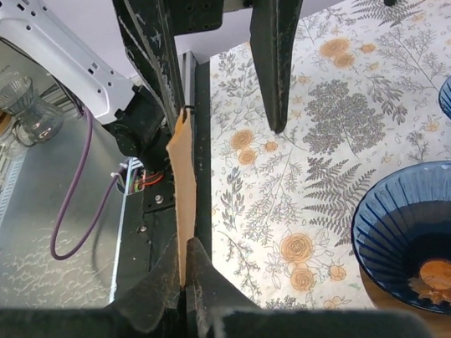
### can u tell if the blue ribbed dripper at pixel (450, 238) is left or right of gripper
That's right.

### How far must the jaws travel forward to reach the level of the blue ribbed dripper at pixel (450, 238)? No need to be exact.
58 mm in the pointing direction.

